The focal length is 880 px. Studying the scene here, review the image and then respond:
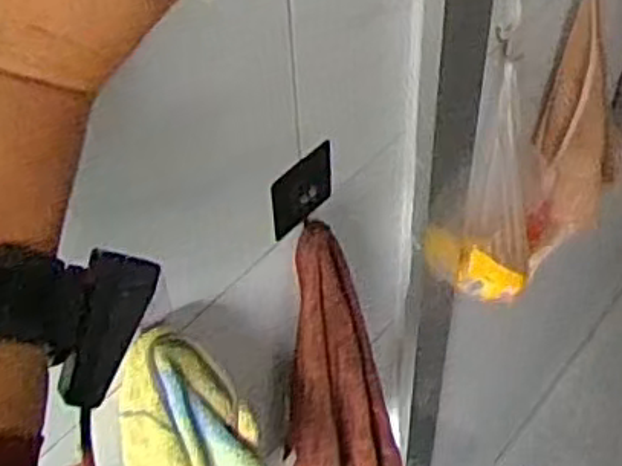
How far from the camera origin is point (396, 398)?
3.784ft

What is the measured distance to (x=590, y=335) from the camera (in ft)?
7.577

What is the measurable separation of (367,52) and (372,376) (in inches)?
13.23

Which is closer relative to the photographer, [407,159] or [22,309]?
[22,309]

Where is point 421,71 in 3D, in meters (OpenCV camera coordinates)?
(0.091, -0.134, 0.725)

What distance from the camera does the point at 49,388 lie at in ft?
1.295

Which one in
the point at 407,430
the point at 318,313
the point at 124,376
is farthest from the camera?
the point at 407,430

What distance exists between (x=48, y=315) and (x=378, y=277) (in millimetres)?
572

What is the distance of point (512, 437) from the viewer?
6.957ft

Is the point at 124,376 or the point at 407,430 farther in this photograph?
the point at 407,430

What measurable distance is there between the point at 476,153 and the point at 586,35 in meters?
0.195

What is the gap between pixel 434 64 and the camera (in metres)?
0.714

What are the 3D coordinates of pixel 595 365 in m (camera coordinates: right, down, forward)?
(0.767, 0.360, 2.337)

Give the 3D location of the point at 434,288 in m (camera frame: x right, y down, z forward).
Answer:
(0.146, 0.065, 1.031)

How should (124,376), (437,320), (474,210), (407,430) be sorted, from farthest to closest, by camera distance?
(407,430) > (437,320) > (474,210) > (124,376)

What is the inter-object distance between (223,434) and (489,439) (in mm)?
1482

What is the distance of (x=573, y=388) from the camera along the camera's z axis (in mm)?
2270

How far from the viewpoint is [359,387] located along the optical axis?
0.864 meters

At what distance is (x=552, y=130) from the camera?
1033 mm

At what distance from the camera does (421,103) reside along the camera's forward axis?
0.755 metres

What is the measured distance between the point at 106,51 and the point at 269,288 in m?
0.381

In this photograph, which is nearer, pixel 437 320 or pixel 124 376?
pixel 124 376

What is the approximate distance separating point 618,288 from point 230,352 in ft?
6.445
